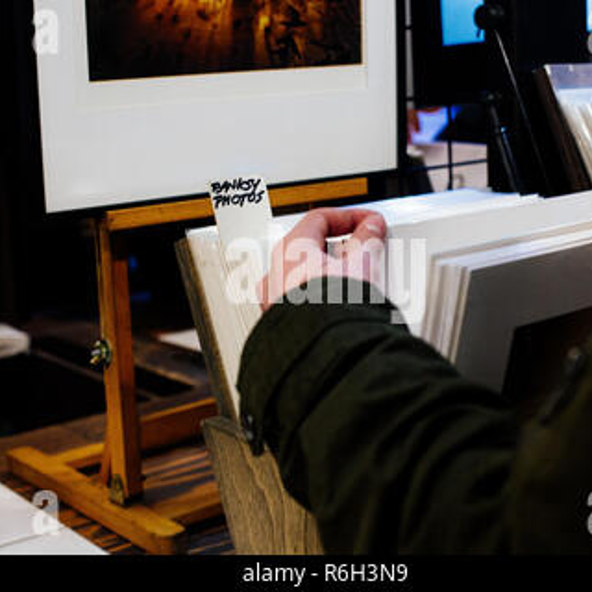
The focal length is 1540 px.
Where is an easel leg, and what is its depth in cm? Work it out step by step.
Position in the image: (119, 374)
Edge pixels: (100, 222), (123, 504)
Apparent span = sqrt((123 - 100)**2 + (504 - 222)**2) = 283 px
Physical span ~ 29.0 cm
Depth = focal length * physical span / apparent span = 1540 * 29.0 / 283 = 157.8 cm
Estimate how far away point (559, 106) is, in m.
1.209
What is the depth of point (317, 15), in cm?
148.0
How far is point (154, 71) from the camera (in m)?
1.403
